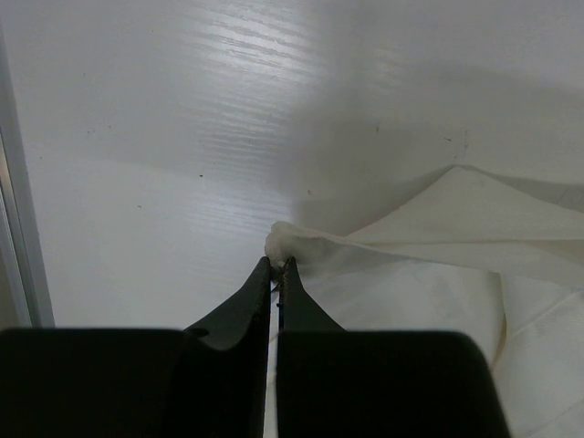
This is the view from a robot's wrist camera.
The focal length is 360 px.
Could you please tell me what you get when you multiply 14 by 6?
Multiplying 14 by 6 gives 84.

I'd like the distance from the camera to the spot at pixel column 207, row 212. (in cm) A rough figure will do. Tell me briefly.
The depth is 19 centimeters.

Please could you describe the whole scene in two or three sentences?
A black two-fingered gripper is at the edge of a piece of white or cream cloth, which is raised into folds near its tips. The cloth lies on a pale surface with a few small dark marks. A grey, metallic-looking strip runs along the left side of the view.

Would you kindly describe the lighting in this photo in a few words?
Dim, with soft shadows

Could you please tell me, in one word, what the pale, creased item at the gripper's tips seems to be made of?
Fabric

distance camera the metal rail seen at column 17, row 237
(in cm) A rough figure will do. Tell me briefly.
Roughly 21 centimeters from the viewpoint.

